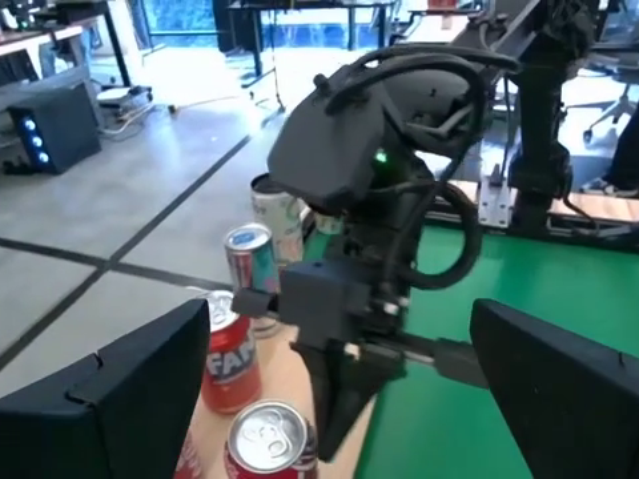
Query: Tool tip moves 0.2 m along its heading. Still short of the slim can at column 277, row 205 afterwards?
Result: Yes.
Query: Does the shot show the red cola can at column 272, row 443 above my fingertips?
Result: No.
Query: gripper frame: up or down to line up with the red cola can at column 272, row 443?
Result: Down.
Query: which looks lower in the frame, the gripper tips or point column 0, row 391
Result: Point column 0, row 391.
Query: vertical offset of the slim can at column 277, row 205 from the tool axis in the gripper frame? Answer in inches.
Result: 3.0 in down.
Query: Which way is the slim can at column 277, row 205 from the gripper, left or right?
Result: Left.
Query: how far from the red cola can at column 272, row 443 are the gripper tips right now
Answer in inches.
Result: ~8.6 in.
